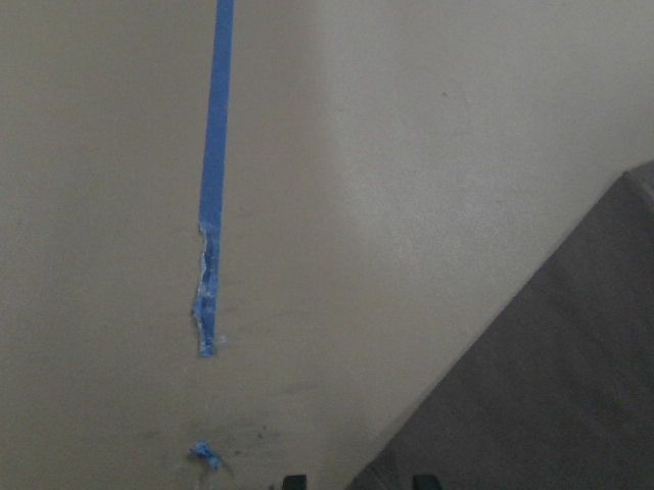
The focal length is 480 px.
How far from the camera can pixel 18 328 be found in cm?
18.3

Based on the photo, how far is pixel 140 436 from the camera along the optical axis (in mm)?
169

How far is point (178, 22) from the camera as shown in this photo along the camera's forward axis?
270mm

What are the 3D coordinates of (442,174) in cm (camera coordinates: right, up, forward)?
(5.7, 3.6, 23.5)

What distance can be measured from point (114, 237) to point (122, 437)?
0.270ft

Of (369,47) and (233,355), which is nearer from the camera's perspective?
(233,355)

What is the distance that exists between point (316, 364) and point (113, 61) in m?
0.193

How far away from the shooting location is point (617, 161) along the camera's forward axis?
0.815ft

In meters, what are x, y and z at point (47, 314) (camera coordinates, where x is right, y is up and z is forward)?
(-0.110, -0.026, 0.187)

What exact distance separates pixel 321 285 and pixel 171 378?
69 mm

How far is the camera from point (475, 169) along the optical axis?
0.238 metres

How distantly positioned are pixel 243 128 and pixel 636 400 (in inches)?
8.29

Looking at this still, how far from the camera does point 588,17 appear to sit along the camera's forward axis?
0.304m

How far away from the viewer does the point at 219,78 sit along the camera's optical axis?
0.827ft

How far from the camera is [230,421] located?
17.4 cm

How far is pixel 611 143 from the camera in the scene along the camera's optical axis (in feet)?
0.834

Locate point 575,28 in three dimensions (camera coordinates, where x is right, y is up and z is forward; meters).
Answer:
(0.156, 0.138, 0.298)

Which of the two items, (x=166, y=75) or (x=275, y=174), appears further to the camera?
(x=166, y=75)

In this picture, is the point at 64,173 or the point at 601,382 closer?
the point at 601,382

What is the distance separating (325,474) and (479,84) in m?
0.216

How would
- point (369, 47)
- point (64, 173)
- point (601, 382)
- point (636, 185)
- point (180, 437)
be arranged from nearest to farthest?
point (180, 437) < point (601, 382) < point (64, 173) < point (636, 185) < point (369, 47)

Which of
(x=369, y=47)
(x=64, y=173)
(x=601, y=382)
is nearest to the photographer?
(x=601, y=382)

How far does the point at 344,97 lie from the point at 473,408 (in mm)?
165
